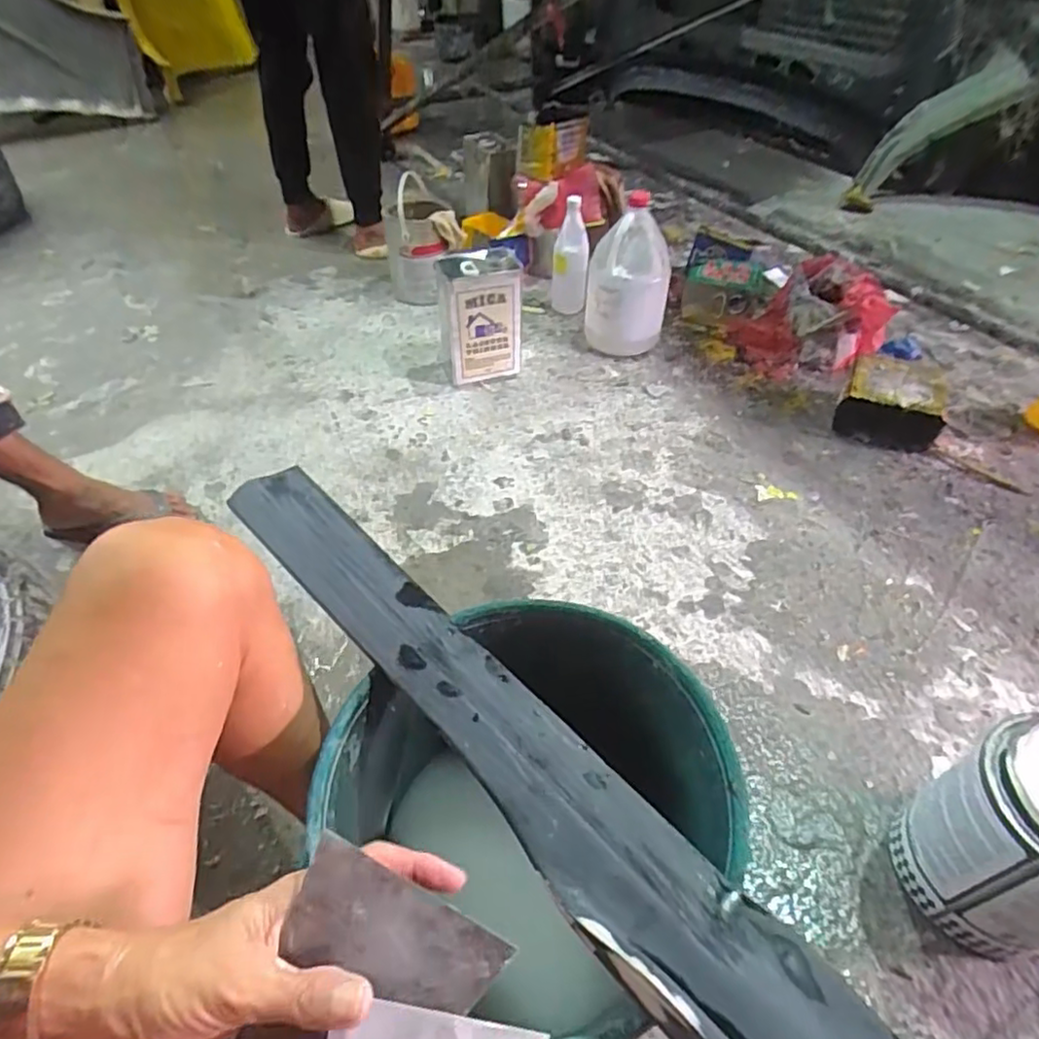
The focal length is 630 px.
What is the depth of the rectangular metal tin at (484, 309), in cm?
129.8
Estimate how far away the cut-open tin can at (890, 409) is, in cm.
121.6
